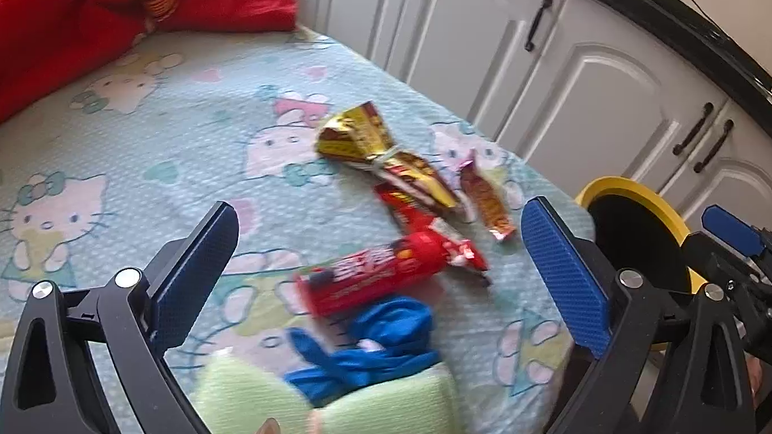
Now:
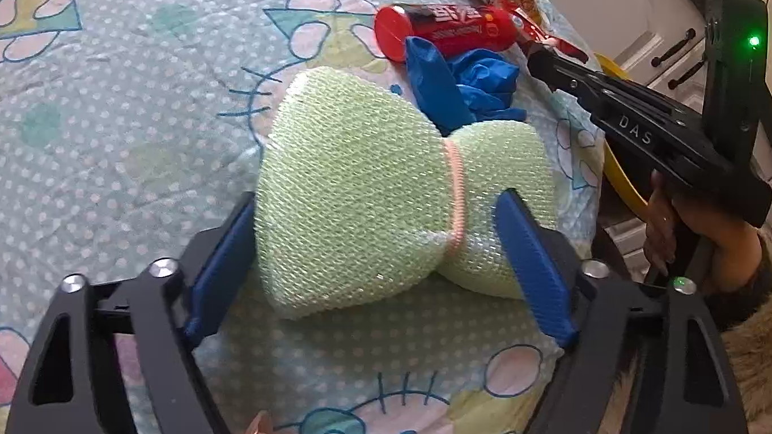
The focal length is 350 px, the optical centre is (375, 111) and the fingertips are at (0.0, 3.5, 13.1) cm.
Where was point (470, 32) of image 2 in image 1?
[379, 279]
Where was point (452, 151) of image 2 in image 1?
[315, 433]
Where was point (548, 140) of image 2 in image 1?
[485, 355]
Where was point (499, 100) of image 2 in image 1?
[391, 359]
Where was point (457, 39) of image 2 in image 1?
[365, 291]
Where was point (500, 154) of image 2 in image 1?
[369, 422]
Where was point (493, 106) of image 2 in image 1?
[384, 365]
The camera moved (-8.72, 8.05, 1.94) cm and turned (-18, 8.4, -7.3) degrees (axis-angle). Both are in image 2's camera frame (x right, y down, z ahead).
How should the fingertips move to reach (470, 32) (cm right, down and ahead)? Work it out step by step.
Same point in image 1: (379, 279)
Lens distortion: small
With the camera's turn undone = (379, 279) rotated by (18, -8.4, 7.3) degrees = (316, 155)
Disparity in x = 316 - 470 = -154 px
Pixels from centre = 316 - 375 = -59 px
Depth = (focal length · move right - pixels from centre · move ahead) / disparity = (350 · (-8.72) - (-59) · 1.94) / (-154) = (-3052 - (-114.46)) / (-154) = -2937.54 / (-154) = 19.1 cm
Right of the camera ≈ 5.4 cm
Down from the camera ≈ -4.6 cm
From the fingertips = (right, down, depth) - fingertips = (5.4, -4.6, 19.1) - (0.0, 3.5, 13.1) = (5.4, -8.1, 6.0) cm
Would closing now pinch that exact spot? no
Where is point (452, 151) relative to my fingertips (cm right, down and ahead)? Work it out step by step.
Same point in image 1: (315, 433)
Lens distortion: too large to triangulate
Depth ≈ 11.5 cm
Right of the camera = (x - centre x) · depth / focal length = (452 - 375) · 11.5 / 350 = 2.5 cm
Down from the camera = (y - centre y) · depth / focal length = (151 - 111) · 11.5 / 350 = 1.3 cm
From the fingertips = (right, down, depth) - fingertips = (2.5, 1.3, 11.5) - (0.0, 3.5, 13.1) = (2.5, -2.2, -1.6) cm
Would closing now pinch that exact spot? no
